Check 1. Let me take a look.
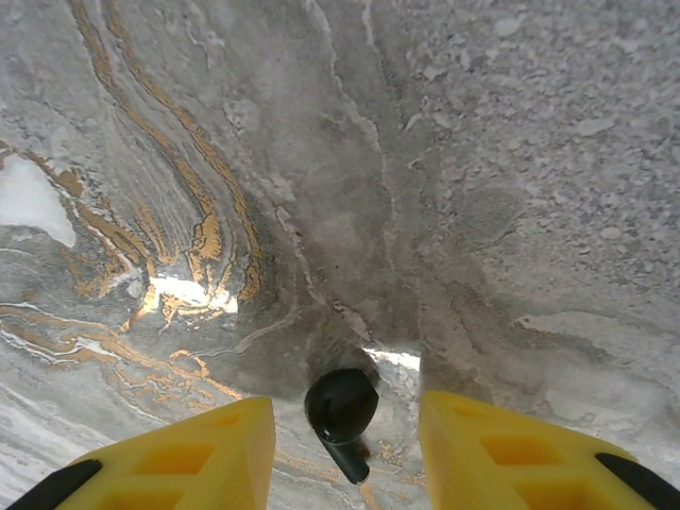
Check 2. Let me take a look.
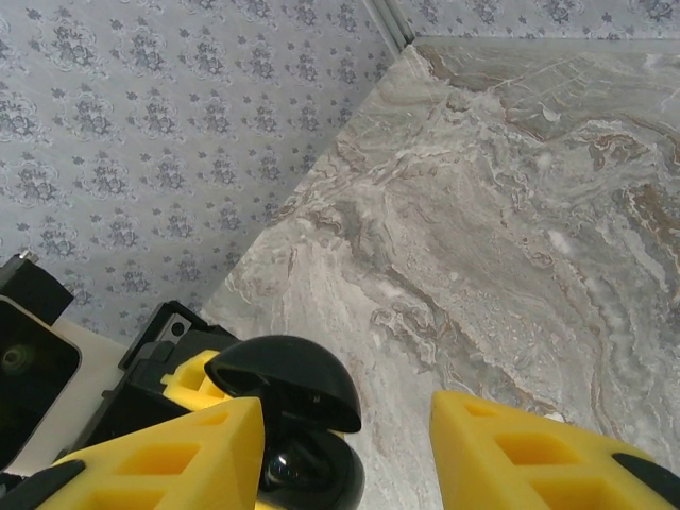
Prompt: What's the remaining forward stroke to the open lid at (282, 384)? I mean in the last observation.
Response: 1.1 centimetres

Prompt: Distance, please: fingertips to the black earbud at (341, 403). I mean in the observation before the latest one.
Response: 0.4 centimetres

